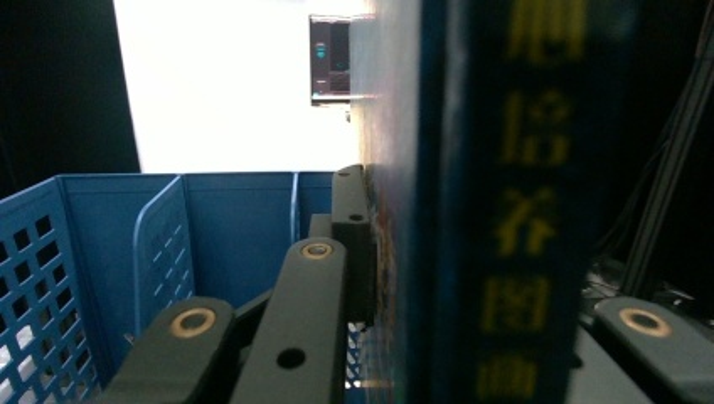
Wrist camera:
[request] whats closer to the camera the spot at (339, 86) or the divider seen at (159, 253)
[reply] divider seen at (159, 253)
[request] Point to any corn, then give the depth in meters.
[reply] can't see any corn
